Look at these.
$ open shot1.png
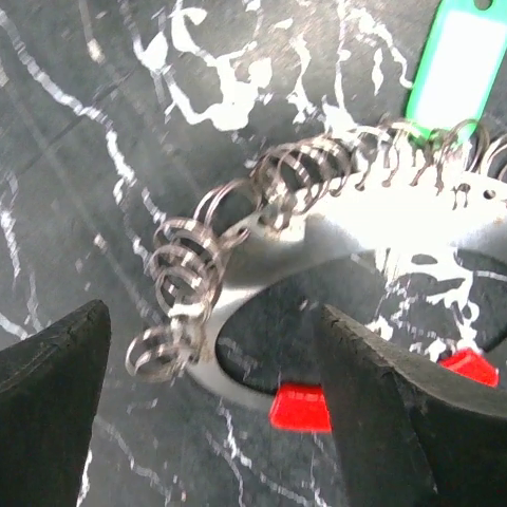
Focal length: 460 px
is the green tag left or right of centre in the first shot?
right

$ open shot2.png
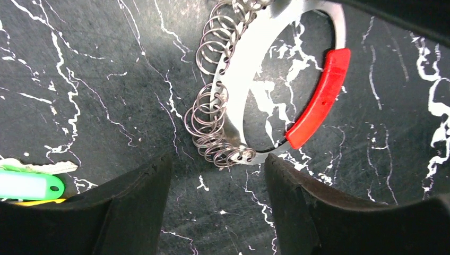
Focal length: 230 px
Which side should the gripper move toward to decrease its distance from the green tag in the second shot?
left

